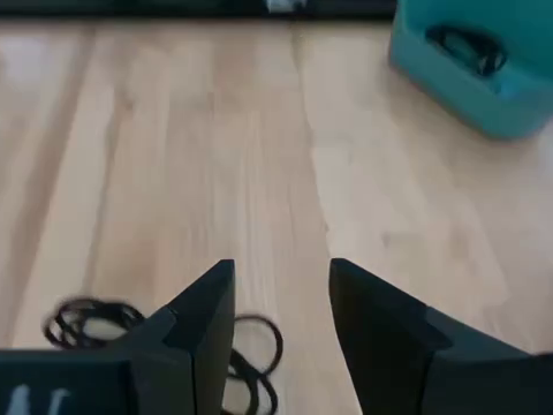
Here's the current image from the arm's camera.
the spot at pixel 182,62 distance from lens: 0.407 m.
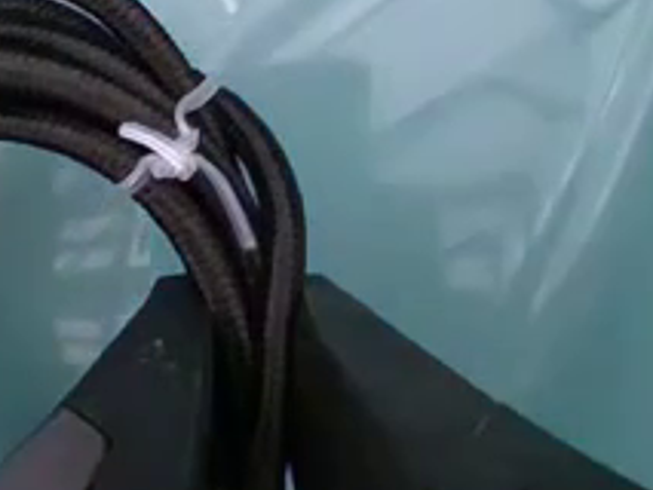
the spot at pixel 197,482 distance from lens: 0.069 m.
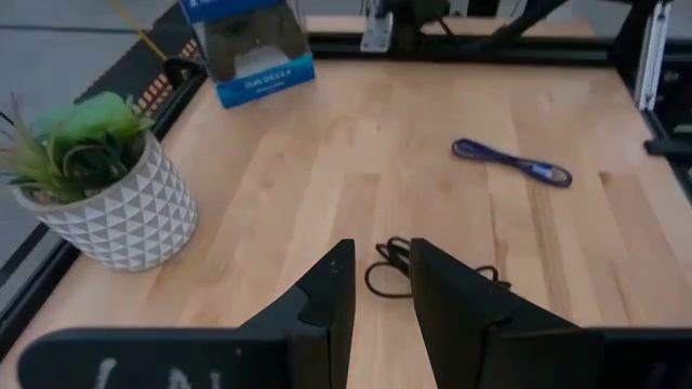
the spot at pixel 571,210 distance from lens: 0.422 m.
